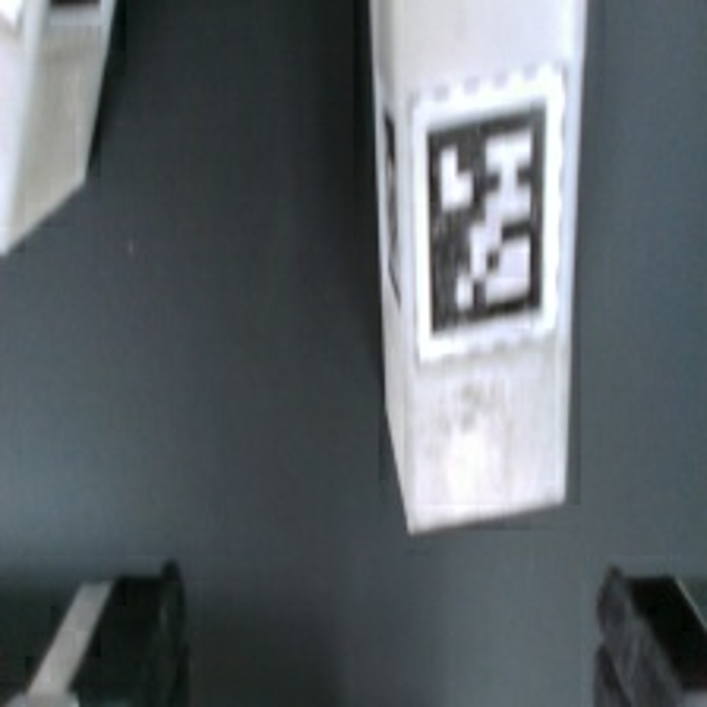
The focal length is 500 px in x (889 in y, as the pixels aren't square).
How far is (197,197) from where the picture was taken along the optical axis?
0.352 ft

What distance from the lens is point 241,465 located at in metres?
0.12

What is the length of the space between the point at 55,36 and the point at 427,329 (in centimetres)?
6.5

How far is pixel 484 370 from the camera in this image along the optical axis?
0.09m

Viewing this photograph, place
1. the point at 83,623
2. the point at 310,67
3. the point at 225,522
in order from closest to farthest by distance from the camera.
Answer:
the point at 83,623, the point at 310,67, the point at 225,522

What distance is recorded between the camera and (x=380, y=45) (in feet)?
0.30

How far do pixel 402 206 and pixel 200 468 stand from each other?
6.6 cm

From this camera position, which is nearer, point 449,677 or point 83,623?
point 83,623

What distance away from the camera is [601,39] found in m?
0.11

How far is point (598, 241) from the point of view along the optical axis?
11.9cm

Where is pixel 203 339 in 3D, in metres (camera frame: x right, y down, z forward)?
(-0.035, -0.001, 0.114)

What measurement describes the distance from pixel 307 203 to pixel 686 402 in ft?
0.34

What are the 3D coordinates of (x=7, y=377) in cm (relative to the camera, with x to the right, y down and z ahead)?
(-7.8, 0.4, 11.1)

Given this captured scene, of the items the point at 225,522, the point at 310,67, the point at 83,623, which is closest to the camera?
the point at 83,623

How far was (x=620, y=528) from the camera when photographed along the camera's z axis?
13.7cm

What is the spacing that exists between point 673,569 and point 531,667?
43mm

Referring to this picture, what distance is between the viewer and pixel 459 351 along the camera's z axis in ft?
0.29

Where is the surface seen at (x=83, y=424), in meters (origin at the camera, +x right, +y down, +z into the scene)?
(-0.063, 0.010, 0.115)

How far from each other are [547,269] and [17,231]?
0.287 feet

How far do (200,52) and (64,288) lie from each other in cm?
4.2

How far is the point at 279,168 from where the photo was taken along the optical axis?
0.353 ft

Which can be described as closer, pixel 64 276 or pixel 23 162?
pixel 23 162

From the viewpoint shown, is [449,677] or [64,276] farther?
[449,677]
